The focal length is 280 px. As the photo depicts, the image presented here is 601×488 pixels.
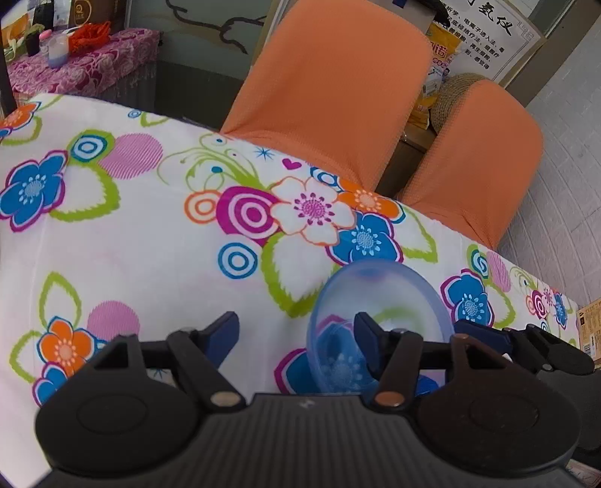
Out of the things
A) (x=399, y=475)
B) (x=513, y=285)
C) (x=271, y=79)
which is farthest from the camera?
(x=271, y=79)

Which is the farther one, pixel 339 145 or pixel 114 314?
pixel 339 145

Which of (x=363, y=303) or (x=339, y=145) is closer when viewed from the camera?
(x=363, y=303)

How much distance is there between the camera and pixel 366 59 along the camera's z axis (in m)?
0.500

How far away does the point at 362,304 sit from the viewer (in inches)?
7.70

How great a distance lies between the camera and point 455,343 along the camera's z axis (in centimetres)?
8.7

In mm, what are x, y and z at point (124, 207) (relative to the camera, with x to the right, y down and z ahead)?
(-135, -30, 169)

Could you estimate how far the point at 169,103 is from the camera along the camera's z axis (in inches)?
44.63

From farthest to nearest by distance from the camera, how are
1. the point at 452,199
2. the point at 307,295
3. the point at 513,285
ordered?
the point at 452,199, the point at 513,285, the point at 307,295

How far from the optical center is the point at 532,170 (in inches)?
24.82

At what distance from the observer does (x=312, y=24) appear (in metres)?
0.466

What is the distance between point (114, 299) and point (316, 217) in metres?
0.163

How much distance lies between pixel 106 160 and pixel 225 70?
44.68 inches

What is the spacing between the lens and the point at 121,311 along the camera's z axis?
13.7 cm

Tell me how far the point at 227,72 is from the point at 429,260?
121.9 cm

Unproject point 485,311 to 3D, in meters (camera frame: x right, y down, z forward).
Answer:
(0.185, 0.065, 0.250)

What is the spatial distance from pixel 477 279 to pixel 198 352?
0.291 metres

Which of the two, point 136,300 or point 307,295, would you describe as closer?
point 136,300

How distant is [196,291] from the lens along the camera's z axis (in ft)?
0.533

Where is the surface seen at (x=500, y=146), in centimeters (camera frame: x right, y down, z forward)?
(52.4, -28.4, 60.4)

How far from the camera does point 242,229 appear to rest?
0.645ft

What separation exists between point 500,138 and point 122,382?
2.795 ft

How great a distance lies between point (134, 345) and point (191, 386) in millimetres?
30
